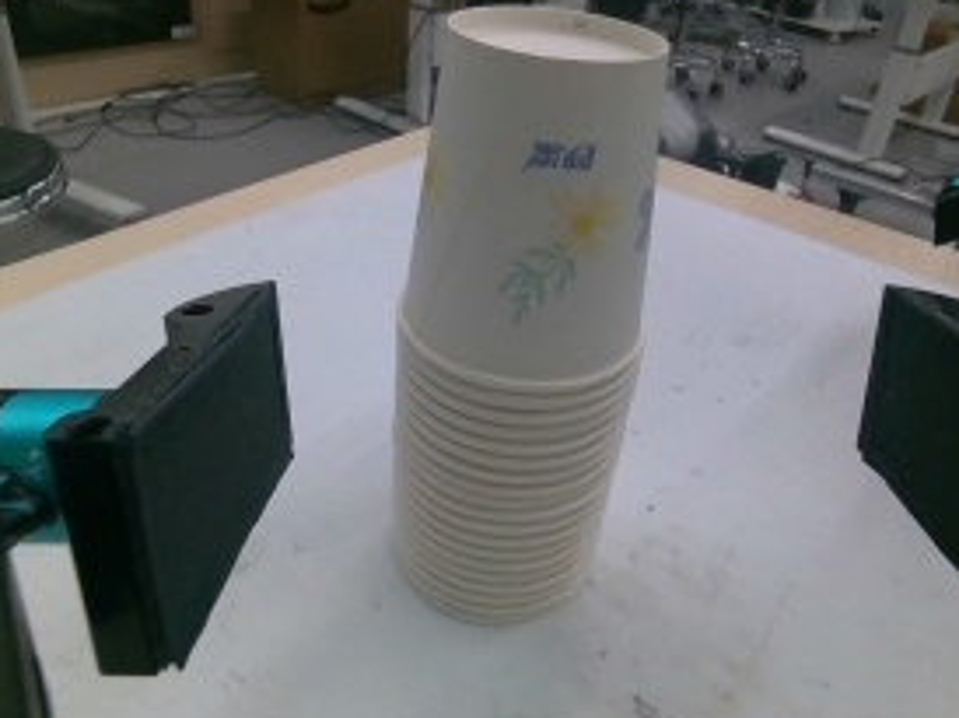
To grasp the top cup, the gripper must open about 6 cm.
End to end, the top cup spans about 9 cm.
